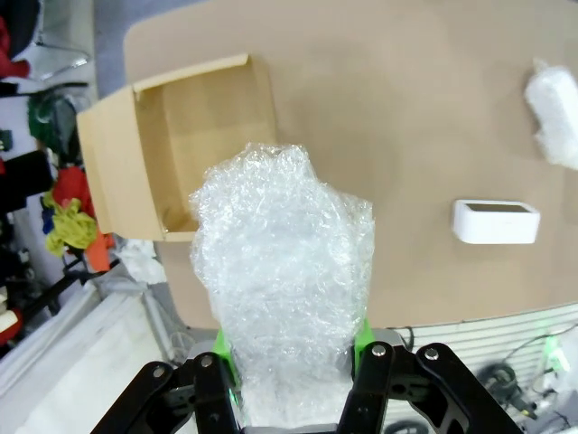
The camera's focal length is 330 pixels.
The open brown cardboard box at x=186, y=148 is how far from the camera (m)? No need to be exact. 0.51 metres
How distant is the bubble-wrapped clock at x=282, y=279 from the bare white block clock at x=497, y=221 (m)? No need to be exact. 0.42 metres
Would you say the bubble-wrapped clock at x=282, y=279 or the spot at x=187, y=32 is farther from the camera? the spot at x=187, y=32
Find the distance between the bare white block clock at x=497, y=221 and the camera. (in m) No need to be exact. 0.41 metres
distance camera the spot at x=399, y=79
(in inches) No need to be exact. 17 inches
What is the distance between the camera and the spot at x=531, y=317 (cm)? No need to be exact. 66 centimetres
